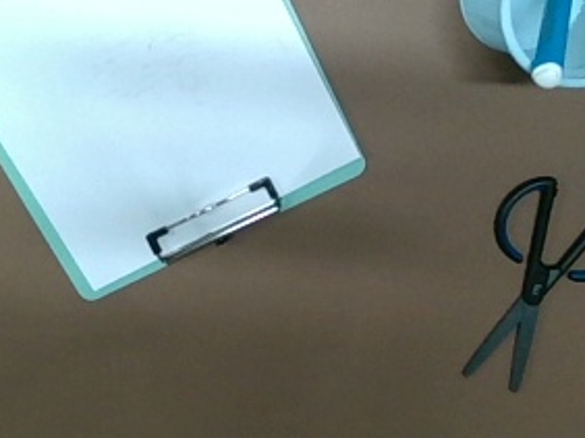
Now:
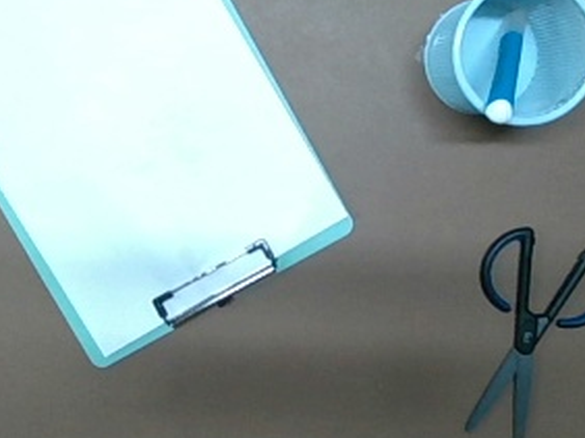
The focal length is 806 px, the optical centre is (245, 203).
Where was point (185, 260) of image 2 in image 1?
[183, 195]
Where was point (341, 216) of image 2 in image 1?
[353, 157]
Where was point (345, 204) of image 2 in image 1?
[358, 143]
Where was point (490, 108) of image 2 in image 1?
[538, 72]
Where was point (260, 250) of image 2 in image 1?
[264, 188]
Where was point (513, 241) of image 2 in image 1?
[533, 191]
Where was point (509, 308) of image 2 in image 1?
[521, 258]
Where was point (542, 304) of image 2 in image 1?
[555, 255]
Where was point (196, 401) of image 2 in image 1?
[188, 337]
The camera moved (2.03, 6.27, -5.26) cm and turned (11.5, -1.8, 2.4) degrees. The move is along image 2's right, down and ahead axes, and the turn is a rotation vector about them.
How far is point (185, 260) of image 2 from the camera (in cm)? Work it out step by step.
Same point in image 1: (183, 195)
Lens distortion: small
Without the rotation = (183, 195) rotated by (-11.5, 1.8, -2.4) degrees = (211, 361)
Parallax in y = 361 - 260 = 101 px
Pixels from centre = 361 - 203 = 158 px
Depth = (focal length · move down - pixels from centre · move ahead) / parallax = (806 · 6.27 - 158 · (-5.26)) / 101 = (5053.62 - (-831.08)) / 101 = 5884.7 / 101 = 58.3 cm
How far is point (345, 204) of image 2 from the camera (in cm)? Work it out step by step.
Same point in image 1: (358, 143)
Lens distortion: small
Without the rotation = (358, 143) rotated by (-11.5, 1.8, -2.4) degrees = (385, 300)
Parallax in y = 300 - 204 = 96 px
Pixels from centre = 300 - 203 = 97 px
Depth = (focal length · move down - pixels from centre · move ahead) / parallax = (806 · 6.27 - 97 · (-5.26)) / 96 = (5053.62 - (-510.22)) / 96 = 5563.84 / 96 = 58.0 cm
